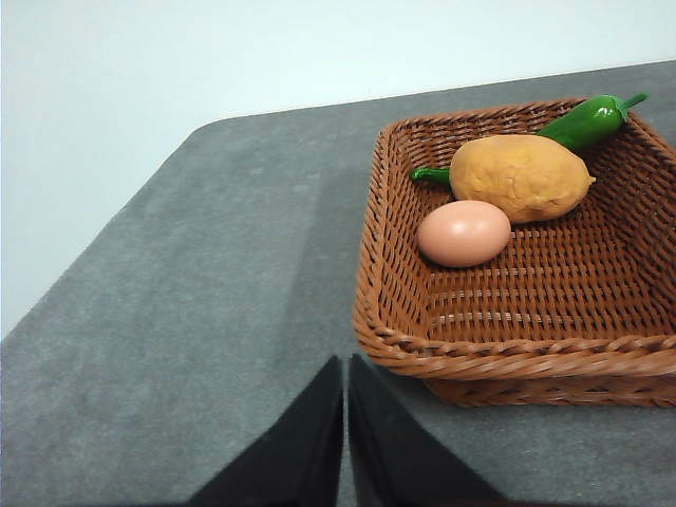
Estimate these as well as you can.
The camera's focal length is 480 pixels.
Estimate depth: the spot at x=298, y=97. Somewhere near 69.8 centimeters.
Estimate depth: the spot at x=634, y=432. Somewhere near 22.1 centimeters.
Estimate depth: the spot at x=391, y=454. Somewhere near 7.8 centimeters.
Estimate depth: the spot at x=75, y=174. Somewhere near 77.9 centimeters.
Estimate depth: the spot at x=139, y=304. Somewhere near 35.6 centimeters.
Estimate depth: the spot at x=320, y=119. Somewhere near 66.7 centimeters.
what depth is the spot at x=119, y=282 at Maybe 38.5 centimeters.
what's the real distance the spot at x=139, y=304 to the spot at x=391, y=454 Approximately 32.1 centimeters.
